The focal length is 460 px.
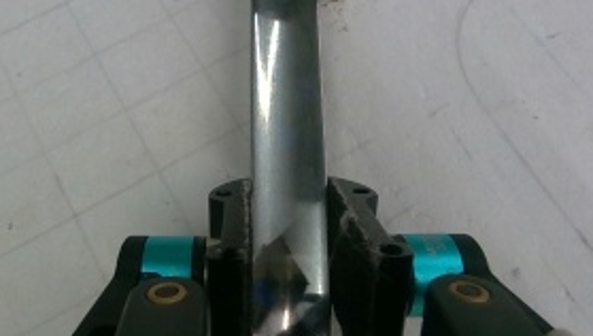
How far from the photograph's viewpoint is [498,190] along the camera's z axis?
12.0cm

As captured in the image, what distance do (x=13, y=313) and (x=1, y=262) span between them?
1.3 cm

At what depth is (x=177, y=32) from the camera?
0.128 metres

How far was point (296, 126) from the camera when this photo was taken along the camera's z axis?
0.298 feet

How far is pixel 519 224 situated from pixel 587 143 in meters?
0.028

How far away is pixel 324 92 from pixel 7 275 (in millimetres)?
93

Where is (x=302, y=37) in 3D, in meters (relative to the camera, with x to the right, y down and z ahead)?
(0.001, -0.027, 0.097)

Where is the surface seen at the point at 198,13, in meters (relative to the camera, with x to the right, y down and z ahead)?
(-0.028, -0.043, 0.130)

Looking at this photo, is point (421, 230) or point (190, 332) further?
point (421, 230)

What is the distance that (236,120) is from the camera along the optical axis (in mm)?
121

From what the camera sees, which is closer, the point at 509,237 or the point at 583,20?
the point at 509,237

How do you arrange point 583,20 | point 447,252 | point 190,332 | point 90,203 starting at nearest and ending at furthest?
point 190,332 < point 447,252 < point 90,203 < point 583,20

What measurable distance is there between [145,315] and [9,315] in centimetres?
6.6

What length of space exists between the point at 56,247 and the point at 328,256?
0.069 metres

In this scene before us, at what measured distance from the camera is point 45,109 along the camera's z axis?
11.8cm

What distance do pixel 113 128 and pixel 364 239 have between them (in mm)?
76

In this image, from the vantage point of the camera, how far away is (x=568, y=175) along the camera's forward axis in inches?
4.81

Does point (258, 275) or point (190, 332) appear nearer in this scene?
point (190, 332)

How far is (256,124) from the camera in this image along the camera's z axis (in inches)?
3.69

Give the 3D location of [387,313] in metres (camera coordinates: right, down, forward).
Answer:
(0.014, 0.023, 0.073)

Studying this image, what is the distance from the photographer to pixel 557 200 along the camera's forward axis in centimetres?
12.0

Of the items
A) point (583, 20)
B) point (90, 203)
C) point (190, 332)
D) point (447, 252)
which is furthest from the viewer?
point (583, 20)

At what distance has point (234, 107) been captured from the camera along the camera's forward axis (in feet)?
0.400
